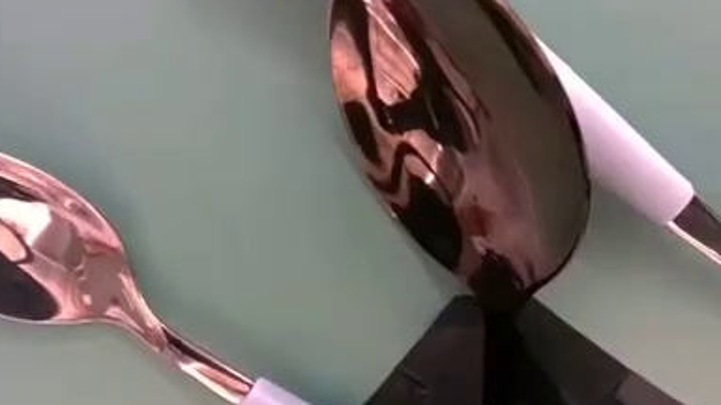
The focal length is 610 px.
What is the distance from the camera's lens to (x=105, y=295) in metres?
0.100

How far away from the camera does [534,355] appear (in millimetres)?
79

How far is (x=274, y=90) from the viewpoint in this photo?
0.089 m

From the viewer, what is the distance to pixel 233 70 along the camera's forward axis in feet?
0.291

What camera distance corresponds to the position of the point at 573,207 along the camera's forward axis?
0.081 m

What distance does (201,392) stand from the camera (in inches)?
4.08

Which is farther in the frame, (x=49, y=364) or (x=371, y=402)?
(x=49, y=364)

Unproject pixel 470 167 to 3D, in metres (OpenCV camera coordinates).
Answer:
(0.016, -0.005, 0.085)

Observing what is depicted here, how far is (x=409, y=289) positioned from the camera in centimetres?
9.4

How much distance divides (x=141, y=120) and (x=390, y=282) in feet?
0.139

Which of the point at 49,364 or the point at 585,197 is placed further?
the point at 49,364

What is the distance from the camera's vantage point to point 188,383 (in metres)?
0.103

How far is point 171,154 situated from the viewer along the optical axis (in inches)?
3.65

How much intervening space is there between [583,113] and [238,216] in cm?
5.2

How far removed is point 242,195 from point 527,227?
0.042 metres

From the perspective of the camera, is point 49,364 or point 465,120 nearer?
point 465,120

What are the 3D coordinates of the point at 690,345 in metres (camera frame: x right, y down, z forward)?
(0.053, 0.023, 0.091)

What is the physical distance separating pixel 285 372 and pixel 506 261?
4.0cm

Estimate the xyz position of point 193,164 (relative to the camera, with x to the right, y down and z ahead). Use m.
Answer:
(-0.023, -0.005, 0.093)

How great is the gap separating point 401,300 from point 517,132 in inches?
1.26
